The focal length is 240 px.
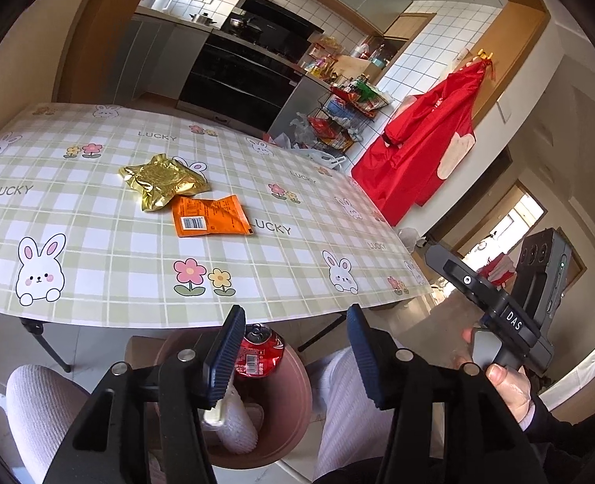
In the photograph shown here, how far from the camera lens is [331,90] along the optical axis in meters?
1.616

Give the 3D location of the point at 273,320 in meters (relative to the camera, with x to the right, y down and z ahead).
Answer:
(-0.030, 0.100, 0.297)

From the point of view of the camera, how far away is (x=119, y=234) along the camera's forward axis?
0.797 ft

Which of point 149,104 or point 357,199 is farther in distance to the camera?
point 149,104

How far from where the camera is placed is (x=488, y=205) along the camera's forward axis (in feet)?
10.746

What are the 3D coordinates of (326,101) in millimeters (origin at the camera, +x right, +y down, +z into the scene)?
(247, -1184, 1770)

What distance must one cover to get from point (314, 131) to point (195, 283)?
5.576 ft

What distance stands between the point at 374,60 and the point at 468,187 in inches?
53.13

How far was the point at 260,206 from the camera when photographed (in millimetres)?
460

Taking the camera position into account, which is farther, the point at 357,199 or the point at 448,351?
the point at 448,351

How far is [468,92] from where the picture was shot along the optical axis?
712mm

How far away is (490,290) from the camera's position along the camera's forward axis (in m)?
0.129

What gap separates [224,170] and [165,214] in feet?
0.669

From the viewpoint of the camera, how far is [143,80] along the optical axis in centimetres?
125.7

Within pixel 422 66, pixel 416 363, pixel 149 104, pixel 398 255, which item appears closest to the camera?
pixel 416 363

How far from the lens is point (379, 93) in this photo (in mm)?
1426

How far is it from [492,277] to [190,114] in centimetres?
441.0

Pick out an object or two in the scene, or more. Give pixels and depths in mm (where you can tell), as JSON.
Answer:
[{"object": "white foam net sleeve", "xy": [238, 425]}, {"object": "checked bunny tablecloth", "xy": [102, 261], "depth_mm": 207}, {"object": "red soda can", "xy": [260, 353], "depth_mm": 384}, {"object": "gold foil wrapper", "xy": [162, 181], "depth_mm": 325}, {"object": "orange snack packet", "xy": [209, 221], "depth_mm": 345}, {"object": "brown round bin", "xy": [293, 397], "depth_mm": 364}]
